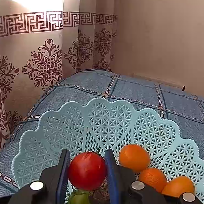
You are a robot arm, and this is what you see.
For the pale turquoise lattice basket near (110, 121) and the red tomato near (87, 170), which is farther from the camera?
the pale turquoise lattice basket
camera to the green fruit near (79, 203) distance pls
about 13.9 cm
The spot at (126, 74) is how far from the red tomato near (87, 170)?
about 122.5 cm
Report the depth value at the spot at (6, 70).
about 35.6 cm
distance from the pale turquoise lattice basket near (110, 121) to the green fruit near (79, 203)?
about 13.6 cm
